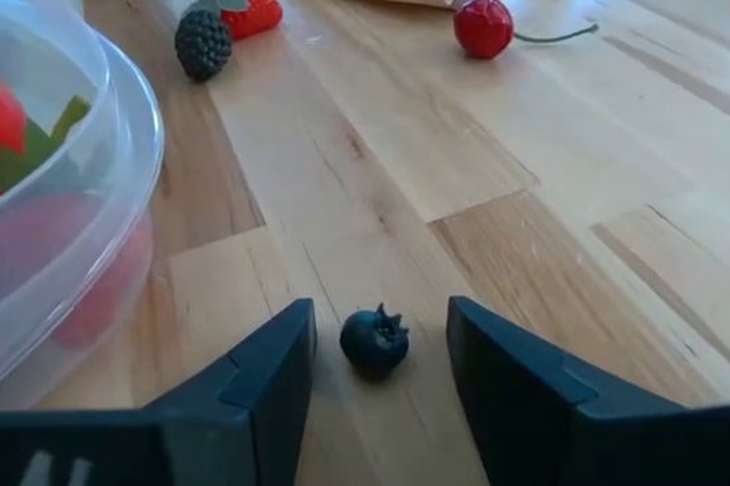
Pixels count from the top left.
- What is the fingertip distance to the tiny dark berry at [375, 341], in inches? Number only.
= 0.4
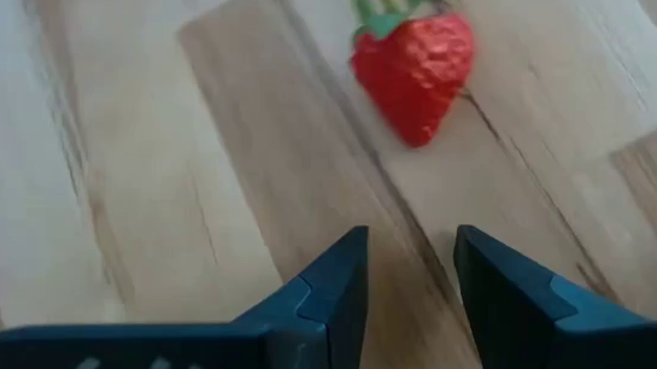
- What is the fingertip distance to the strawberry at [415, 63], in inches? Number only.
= 1.9
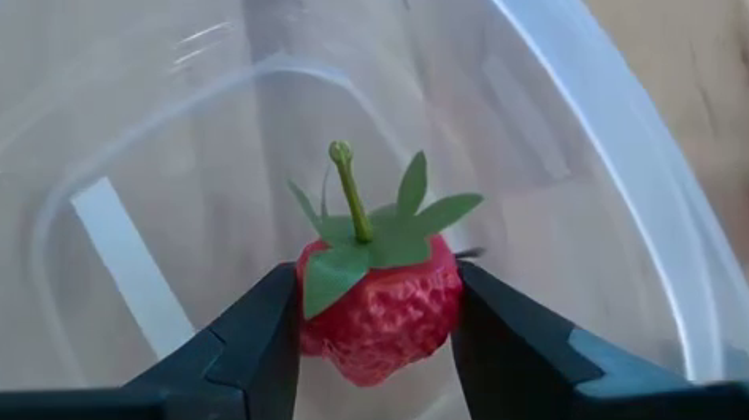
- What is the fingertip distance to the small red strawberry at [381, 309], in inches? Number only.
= 0.8
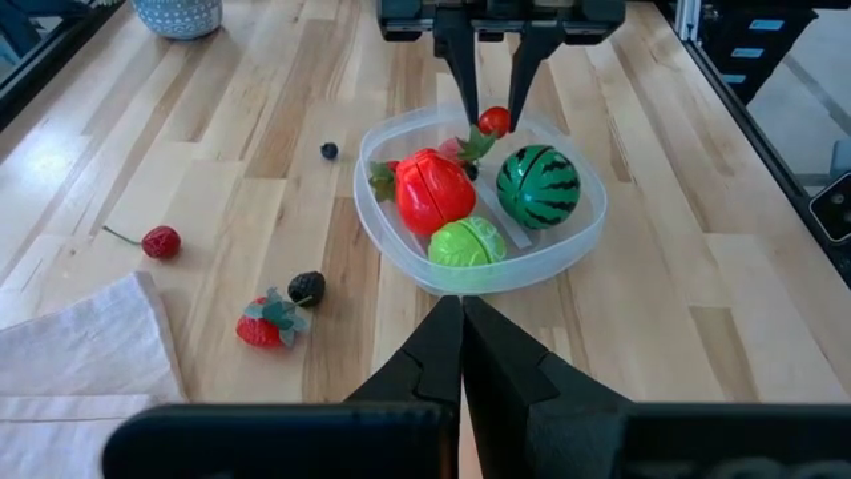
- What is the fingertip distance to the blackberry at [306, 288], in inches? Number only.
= 8.1
